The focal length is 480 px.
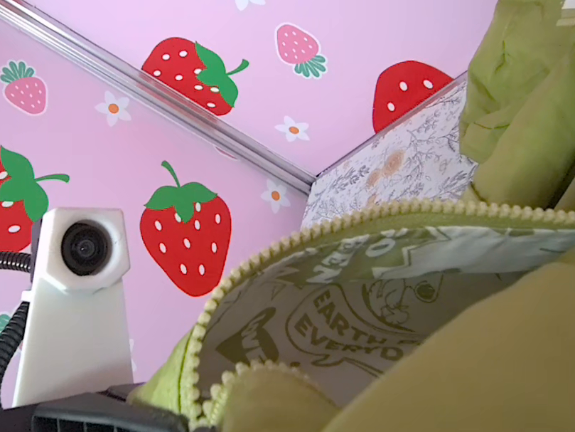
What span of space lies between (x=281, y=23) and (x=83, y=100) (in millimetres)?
369

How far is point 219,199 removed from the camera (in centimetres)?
86.4

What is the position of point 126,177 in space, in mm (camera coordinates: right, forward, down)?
(-279, 785, -62)

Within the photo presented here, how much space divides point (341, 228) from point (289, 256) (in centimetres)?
1.8

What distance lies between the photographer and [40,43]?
76.8 centimetres

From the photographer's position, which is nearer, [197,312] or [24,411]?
[24,411]

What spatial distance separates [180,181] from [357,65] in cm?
35.4

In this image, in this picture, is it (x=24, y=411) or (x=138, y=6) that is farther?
(x=138, y=6)

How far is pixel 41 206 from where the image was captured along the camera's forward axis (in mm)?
702

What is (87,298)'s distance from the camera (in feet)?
0.652

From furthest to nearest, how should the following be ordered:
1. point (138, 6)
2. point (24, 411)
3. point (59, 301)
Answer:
point (138, 6) → point (59, 301) → point (24, 411)

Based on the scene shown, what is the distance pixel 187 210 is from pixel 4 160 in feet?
1.001

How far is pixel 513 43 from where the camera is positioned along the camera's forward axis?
47.0cm

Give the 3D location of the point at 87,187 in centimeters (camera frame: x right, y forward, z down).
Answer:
(-33.1, 74.6, -4.4)

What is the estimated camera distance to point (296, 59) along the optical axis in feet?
2.346

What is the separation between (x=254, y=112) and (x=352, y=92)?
183mm

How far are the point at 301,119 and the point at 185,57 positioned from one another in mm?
221

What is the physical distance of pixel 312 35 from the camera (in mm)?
671

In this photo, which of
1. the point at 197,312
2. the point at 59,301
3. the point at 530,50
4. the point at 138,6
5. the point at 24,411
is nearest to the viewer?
the point at 24,411

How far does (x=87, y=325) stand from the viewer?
197 mm

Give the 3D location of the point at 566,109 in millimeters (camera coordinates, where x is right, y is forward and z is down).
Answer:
(170, 323, -63)

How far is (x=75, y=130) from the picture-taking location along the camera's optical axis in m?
0.761

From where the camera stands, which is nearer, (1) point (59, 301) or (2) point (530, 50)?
(1) point (59, 301)
